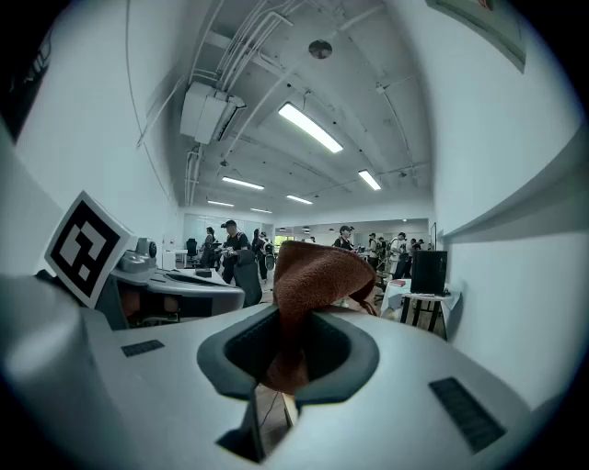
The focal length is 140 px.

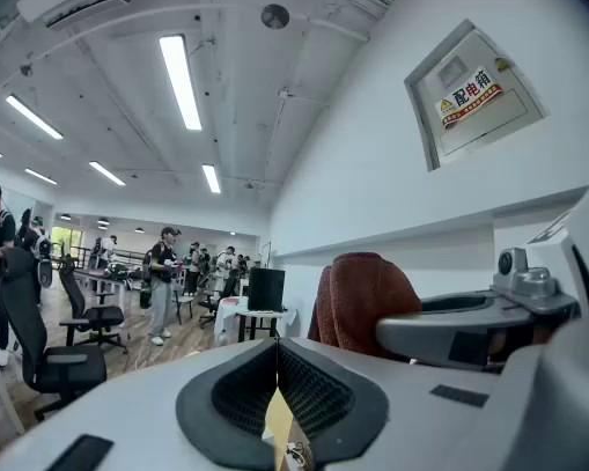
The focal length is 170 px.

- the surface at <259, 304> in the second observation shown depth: 1.8 m
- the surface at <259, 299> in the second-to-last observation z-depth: 1.6 m
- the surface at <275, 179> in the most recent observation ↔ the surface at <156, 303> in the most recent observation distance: 3.4 m
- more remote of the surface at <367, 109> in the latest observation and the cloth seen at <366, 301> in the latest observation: The surface at <367, 109> in the latest observation
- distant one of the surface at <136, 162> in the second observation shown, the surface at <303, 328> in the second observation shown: The surface at <136, 162> in the second observation shown
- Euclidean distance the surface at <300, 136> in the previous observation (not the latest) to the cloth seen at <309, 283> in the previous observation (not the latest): 3.3 m
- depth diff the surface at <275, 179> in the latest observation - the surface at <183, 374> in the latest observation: 3.8 m
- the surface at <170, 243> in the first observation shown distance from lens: 2.7 m
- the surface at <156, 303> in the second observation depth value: 2.0 m
